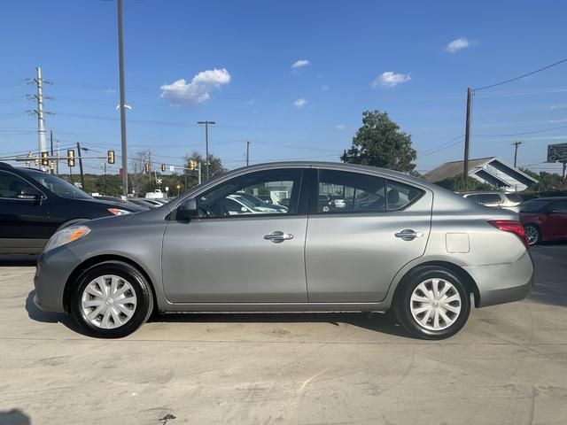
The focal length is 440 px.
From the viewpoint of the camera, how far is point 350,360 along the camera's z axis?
12.7 ft

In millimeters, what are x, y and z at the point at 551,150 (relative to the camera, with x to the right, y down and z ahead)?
(31164, -7263, 51219)

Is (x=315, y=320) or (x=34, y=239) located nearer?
(x=315, y=320)

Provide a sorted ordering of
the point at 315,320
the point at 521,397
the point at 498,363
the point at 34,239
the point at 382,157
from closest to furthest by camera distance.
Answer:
the point at 521,397, the point at 498,363, the point at 315,320, the point at 34,239, the point at 382,157

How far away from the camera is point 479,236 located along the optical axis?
4.21 metres

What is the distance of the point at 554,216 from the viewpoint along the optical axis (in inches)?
476

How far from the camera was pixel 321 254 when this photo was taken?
417 centimetres

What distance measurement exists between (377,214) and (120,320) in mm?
2700

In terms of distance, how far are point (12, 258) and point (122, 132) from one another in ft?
27.5

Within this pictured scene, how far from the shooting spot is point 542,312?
5.33 m

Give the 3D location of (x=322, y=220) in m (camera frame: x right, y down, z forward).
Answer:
(0.38, 0.07, 4.25)

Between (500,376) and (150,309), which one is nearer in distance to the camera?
(500,376)

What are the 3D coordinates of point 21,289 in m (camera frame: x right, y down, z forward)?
(-3.77, 1.10, 6.34)

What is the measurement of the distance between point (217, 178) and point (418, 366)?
8.39 ft

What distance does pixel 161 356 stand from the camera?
3.93 metres

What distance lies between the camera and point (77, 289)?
4.23m

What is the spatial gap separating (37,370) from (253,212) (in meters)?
2.31

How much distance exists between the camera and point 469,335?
4512 millimetres

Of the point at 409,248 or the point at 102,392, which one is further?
the point at 409,248

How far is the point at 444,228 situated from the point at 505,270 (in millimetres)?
721

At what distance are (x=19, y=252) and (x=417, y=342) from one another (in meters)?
6.60

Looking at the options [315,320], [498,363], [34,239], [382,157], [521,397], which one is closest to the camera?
[521,397]

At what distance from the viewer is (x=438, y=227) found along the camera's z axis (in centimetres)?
421
